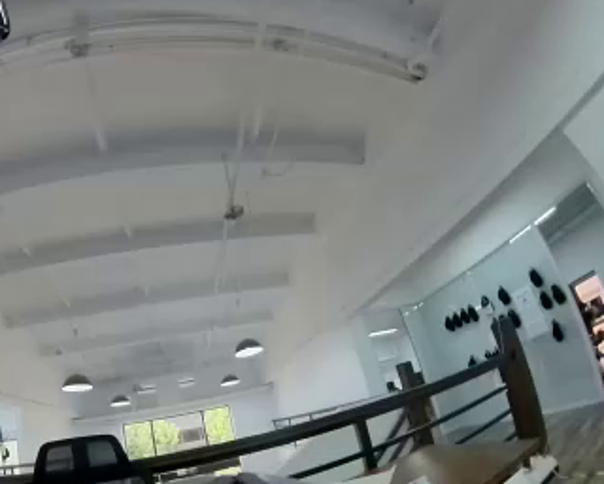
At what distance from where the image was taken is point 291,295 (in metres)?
5.768

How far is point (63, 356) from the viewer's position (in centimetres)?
450.7

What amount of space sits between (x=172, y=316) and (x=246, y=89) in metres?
4.421

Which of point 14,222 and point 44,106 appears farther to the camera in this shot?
point 14,222

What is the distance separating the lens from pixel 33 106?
1.774m

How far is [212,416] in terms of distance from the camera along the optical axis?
19.559ft

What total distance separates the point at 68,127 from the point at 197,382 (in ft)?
20.924

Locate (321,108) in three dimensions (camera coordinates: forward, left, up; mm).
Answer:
(3031, -231, 1364)

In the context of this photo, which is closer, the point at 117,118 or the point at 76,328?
the point at 117,118

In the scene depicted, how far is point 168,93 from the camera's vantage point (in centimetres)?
233.7

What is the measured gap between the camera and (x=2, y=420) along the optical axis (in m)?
2.953

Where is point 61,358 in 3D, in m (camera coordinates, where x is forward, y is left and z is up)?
(4.619, 5.437, -2.329)

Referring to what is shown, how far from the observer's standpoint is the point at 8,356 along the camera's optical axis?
336.6 cm

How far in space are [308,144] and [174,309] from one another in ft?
12.483

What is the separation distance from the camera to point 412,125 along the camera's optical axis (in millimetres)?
2961

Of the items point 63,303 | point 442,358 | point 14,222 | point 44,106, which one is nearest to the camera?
point 44,106

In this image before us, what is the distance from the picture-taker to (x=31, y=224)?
2.587m

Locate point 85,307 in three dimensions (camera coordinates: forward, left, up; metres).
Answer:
(3.967, 3.717, -0.927)

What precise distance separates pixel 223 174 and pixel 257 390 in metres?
5.995

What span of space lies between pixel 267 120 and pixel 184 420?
672.7 centimetres

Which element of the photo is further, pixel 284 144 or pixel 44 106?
pixel 284 144

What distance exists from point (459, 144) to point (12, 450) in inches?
330.10

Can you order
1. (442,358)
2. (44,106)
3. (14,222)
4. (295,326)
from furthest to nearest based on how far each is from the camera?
1. (295,326)
2. (442,358)
3. (14,222)
4. (44,106)
